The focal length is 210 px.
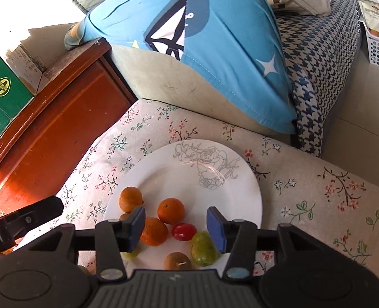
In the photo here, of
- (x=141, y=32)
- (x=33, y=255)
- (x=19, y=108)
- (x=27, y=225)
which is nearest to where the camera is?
(x=33, y=255)

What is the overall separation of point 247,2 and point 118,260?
0.663 ft

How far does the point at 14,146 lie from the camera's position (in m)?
0.292

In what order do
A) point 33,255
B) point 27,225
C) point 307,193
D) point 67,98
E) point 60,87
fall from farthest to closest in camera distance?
point 67,98
point 60,87
point 307,193
point 27,225
point 33,255

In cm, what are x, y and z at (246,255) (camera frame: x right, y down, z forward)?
(2.0, 3.4, 6.5)

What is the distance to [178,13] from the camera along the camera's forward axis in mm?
182

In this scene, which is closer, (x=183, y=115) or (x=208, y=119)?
(x=208, y=119)

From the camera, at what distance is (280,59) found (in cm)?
19.7

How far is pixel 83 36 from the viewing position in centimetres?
38.0

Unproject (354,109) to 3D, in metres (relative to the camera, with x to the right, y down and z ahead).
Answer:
(0.588, -0.160, 0.581)

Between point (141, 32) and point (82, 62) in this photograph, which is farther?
point (82, 62)

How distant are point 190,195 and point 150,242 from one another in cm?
7.3

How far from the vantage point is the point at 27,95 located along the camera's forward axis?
0.269 meters

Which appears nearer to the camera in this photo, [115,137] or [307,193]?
[307,193]

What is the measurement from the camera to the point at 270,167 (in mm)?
226

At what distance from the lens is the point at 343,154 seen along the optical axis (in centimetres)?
52.2

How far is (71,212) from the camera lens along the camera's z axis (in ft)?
1.067

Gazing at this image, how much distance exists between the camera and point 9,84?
0.784ft

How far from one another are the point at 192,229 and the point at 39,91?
328 mm

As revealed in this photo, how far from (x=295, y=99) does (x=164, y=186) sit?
0.690 ft

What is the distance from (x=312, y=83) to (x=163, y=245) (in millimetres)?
329

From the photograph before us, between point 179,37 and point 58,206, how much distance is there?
206 millimetres

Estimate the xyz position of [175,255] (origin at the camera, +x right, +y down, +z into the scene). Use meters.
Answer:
(-0.012, 0.095, 0.184)
